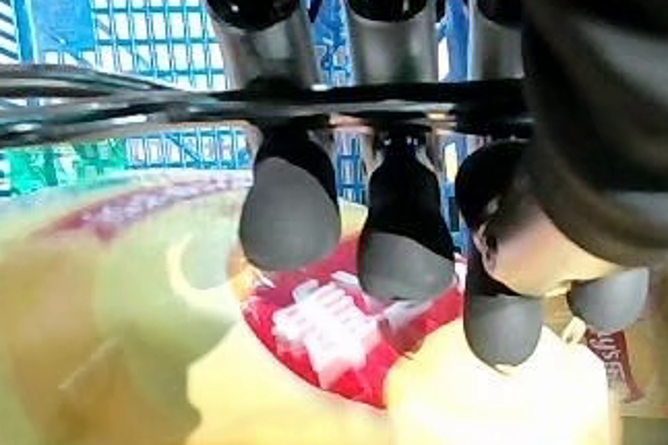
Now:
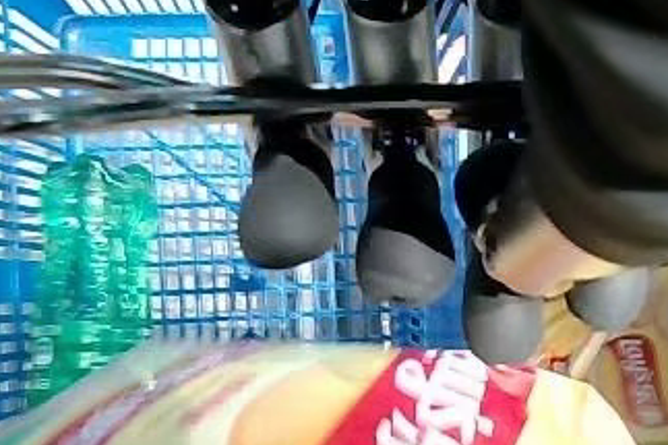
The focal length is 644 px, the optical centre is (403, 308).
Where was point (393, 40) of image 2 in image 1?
on the gripper
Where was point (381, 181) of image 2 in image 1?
on the gripper
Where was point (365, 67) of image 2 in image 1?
on the gripper
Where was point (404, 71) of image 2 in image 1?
on the gripper
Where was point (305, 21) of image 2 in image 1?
on the gripper
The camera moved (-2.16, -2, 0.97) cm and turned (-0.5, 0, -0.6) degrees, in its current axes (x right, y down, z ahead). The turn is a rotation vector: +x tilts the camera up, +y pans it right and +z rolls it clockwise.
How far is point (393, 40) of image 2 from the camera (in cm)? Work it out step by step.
Same point in image 1: it moves with the camera, so can't triangulate
Depth ≈ 12.1 cm
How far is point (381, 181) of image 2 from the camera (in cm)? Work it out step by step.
Same point in image 1: it moves with the camera, so can't triangulate
Depth ≈ 13.2 cm
